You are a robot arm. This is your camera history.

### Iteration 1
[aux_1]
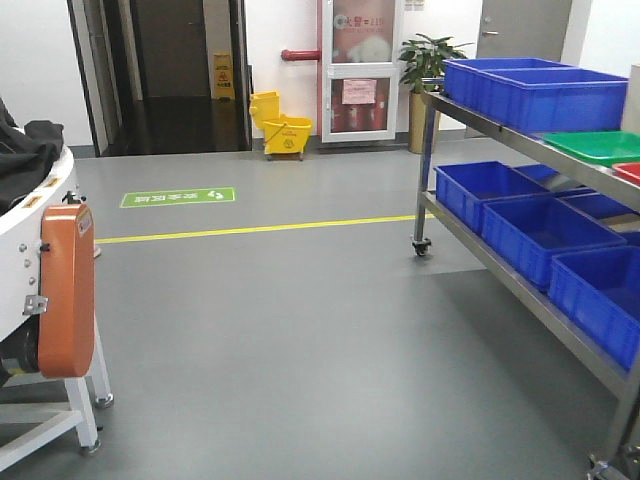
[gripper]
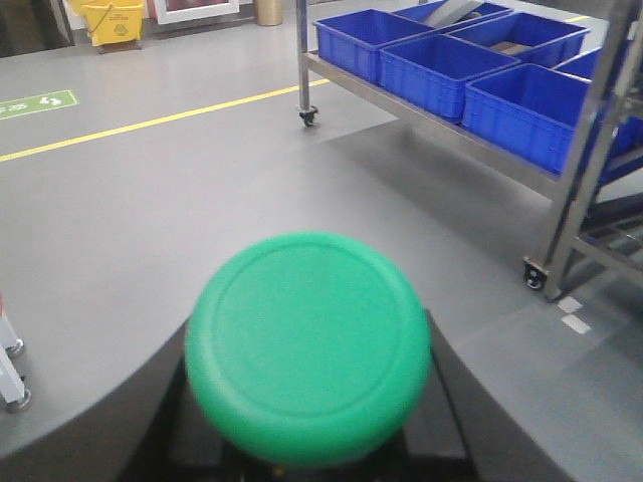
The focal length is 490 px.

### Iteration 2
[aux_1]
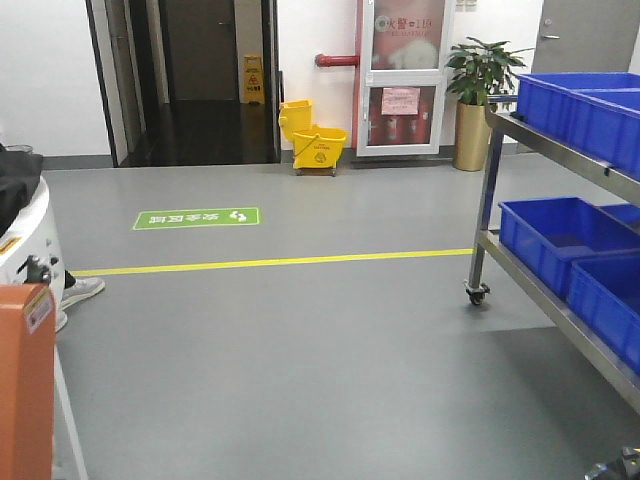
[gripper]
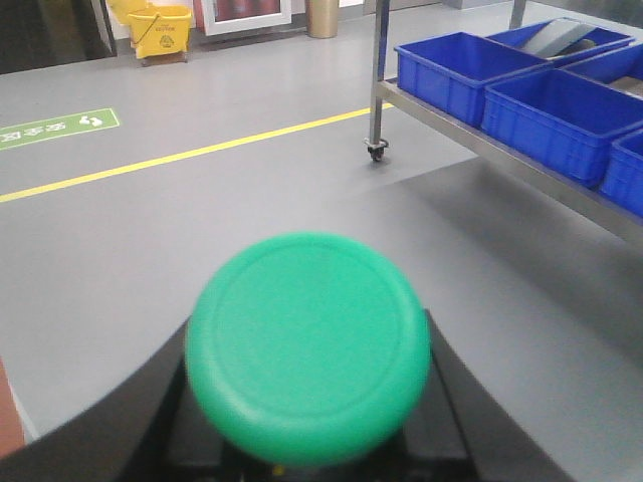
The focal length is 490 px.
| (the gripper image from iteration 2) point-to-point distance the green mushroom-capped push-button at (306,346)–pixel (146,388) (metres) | 0.03 |
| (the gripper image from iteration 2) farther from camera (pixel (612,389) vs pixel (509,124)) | pixel (509,124) |
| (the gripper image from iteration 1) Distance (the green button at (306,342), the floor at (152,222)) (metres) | 1.92 |
